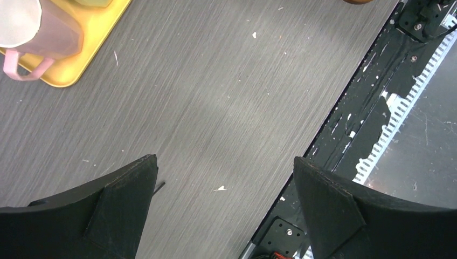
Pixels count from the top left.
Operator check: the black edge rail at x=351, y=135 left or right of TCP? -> Right
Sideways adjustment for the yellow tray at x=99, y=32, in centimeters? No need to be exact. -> Left: 21 centimeters
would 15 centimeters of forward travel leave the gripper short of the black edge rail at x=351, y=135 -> Yes
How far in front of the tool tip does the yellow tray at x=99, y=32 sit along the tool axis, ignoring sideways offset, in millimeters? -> 292 millimeters
